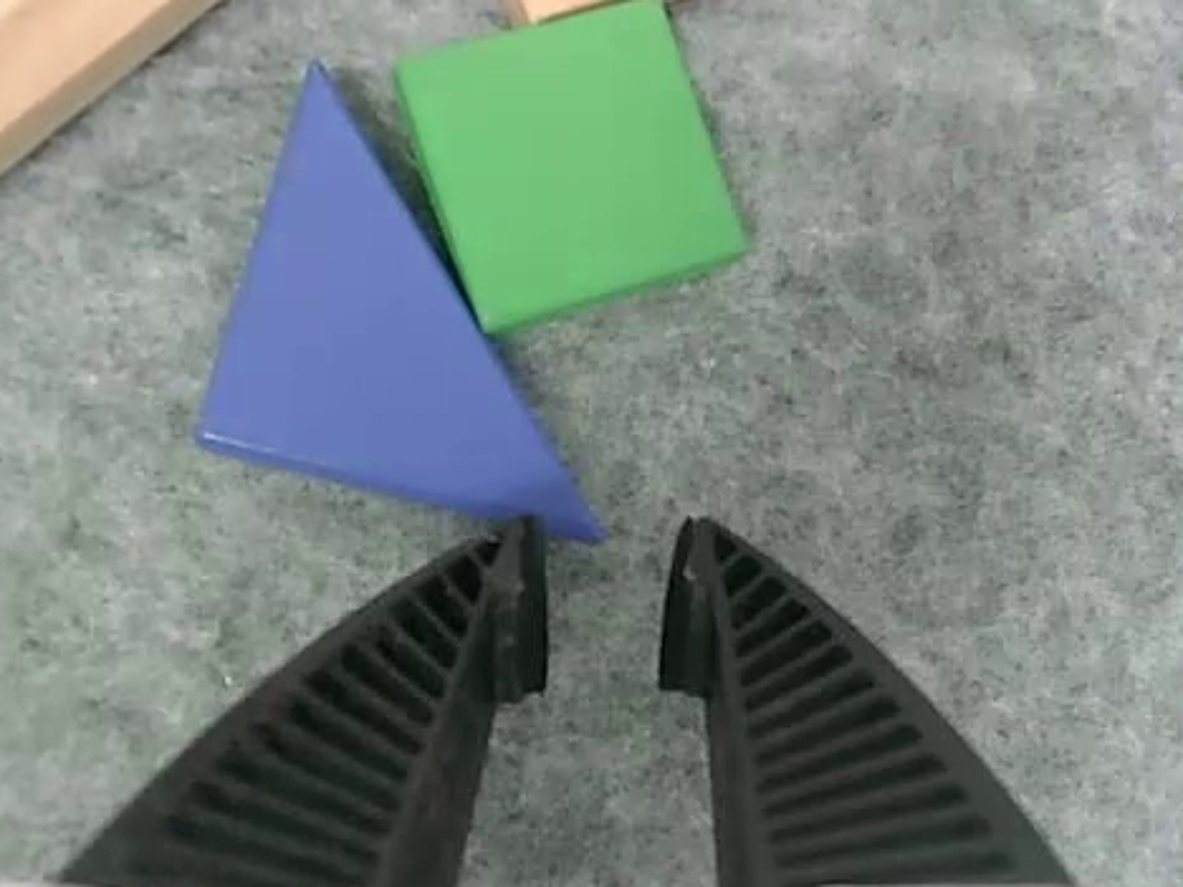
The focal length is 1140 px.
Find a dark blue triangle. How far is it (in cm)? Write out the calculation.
Location: (367, 337)
Edges: (214, 449), (462, 297)
Size in pixels = √((462 − 214)² + (449 − 297)²) = 291 px
Actual size ≈ 3.3 cm
Distance = focal length × actual size ÷ size in pixels = 1140 × 3.3 ÷ 291 = 12.9 cm
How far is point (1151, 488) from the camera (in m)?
0.167
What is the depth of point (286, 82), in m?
0.145
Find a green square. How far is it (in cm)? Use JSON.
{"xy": [570, 157], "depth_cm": 14.3}
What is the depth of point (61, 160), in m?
0.138
